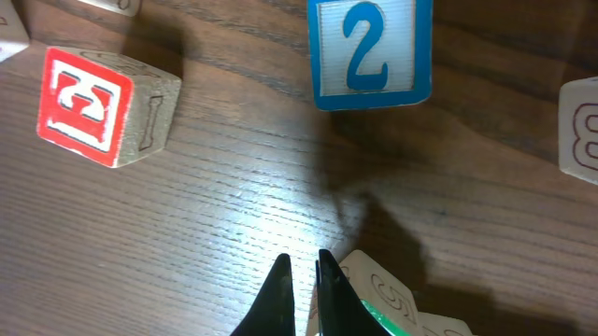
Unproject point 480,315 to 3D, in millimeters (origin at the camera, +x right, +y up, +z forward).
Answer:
(74, -60, 121)

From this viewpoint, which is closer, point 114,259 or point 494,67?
point 494,67

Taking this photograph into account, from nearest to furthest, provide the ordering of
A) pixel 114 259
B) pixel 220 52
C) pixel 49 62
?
pixel 49 62 → pixel 220 52 → pixel 114 259

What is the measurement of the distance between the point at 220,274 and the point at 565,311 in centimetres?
13.9

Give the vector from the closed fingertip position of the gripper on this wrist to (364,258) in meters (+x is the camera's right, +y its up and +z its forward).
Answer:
(0.027, -0.001, 0.024)

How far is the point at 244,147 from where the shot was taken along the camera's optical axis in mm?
118

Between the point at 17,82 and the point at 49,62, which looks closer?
the point at 49,62

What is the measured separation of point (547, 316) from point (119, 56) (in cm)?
19.0

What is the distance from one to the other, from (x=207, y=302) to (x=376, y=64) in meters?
0.126

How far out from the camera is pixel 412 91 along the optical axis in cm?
7.5

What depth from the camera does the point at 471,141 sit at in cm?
10.5

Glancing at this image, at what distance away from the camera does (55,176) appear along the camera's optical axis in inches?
5.37

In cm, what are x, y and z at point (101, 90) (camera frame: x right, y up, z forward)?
(-5.8, 2.3, 8.9)

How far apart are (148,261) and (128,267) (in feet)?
0.038

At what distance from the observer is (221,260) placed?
134mm

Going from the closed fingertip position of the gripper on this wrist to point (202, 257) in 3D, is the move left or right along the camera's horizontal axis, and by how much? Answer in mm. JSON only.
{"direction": "left", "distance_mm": 42}

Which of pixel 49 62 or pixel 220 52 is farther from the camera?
pixel 220 52

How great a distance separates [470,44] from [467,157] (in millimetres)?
38

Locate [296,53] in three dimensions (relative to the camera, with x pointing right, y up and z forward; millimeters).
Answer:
(0, 40, 107)

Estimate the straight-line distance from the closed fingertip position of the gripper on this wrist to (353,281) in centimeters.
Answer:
2.2

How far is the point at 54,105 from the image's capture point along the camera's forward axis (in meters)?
0.092

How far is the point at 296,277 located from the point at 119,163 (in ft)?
0.268

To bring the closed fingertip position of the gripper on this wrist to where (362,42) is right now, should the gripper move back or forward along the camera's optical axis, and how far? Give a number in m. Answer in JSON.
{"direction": "back", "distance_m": 0.021}

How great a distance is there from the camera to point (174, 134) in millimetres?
122

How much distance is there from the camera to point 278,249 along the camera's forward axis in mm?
128

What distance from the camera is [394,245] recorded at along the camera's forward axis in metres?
0.119

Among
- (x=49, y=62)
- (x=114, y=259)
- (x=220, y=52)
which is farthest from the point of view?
(x=114, y=259)
